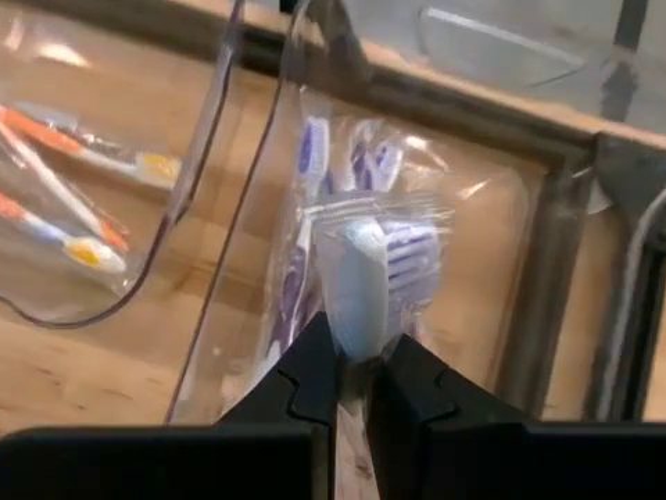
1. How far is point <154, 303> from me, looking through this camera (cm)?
25.1
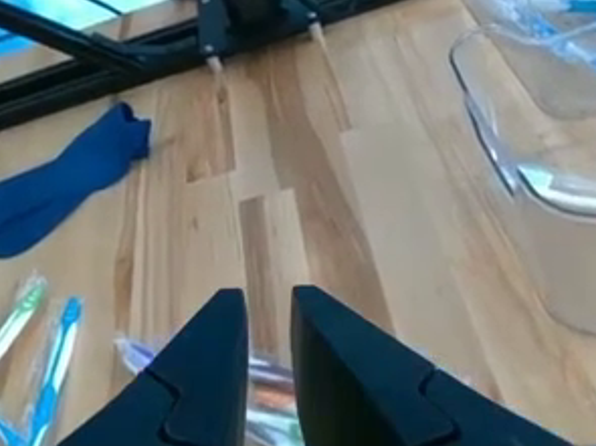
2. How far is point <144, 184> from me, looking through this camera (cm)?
56.2
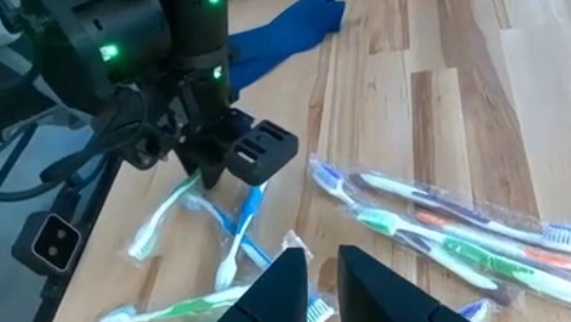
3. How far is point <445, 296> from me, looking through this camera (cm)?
31.6
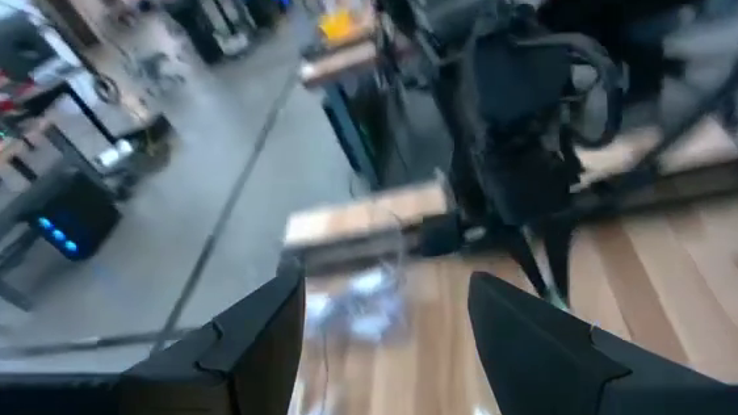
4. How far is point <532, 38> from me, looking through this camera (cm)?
29.3
